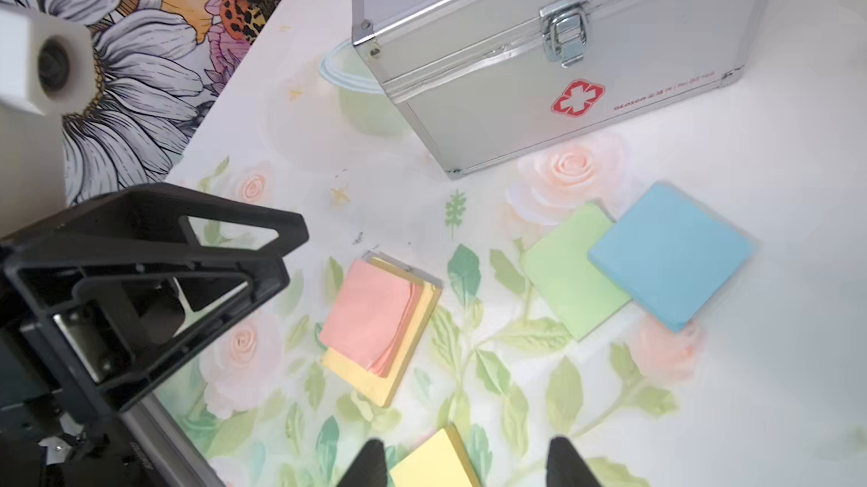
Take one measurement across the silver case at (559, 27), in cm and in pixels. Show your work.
True span ≈ 27.8 cm
Endpoints: (353, 27), (757, 27)
Span in the image = 757 - 353 = 404 px
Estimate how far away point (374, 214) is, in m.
0.40
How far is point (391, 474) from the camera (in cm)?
29.8
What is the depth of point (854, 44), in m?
0.29
